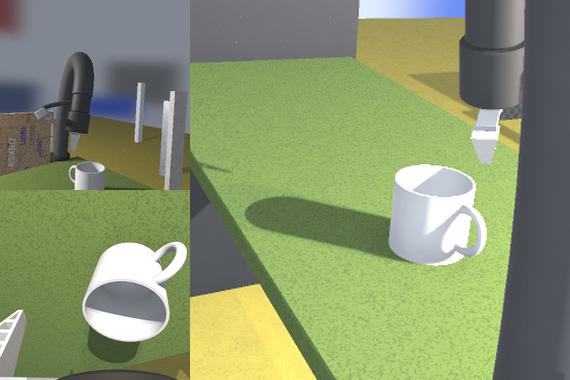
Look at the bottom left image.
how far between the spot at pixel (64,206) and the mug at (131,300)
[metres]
0.159 metres.
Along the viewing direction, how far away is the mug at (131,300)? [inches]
11.1 inches.
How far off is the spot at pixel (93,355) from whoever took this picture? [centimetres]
40.3 centimetres.
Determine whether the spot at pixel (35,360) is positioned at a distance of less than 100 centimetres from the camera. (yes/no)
Yes.
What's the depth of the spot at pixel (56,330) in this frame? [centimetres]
37.9 centimetres.
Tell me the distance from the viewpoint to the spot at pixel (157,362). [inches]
53.5 inches.
